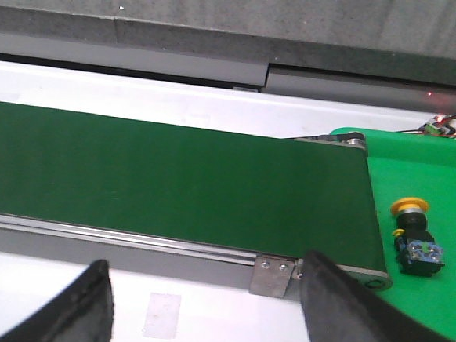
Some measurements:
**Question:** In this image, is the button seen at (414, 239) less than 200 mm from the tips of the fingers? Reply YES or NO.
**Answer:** NO

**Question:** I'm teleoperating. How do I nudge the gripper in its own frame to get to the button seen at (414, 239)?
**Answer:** 209 mm to the right, 124 mm down, 250 mm forward

